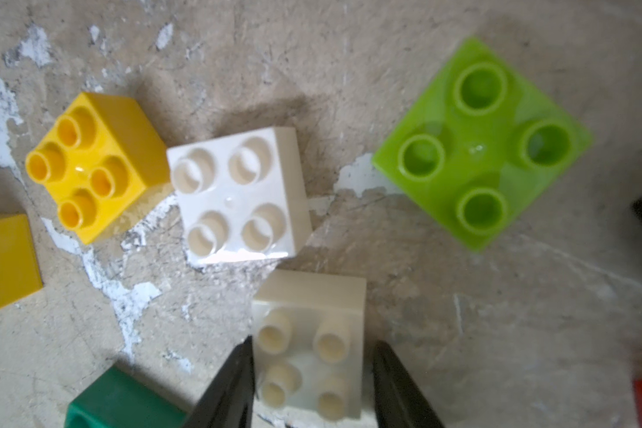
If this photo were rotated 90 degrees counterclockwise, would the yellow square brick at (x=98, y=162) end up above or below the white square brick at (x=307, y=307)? below
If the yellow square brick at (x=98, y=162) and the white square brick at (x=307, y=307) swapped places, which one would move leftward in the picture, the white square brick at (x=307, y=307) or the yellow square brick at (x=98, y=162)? the white square brick
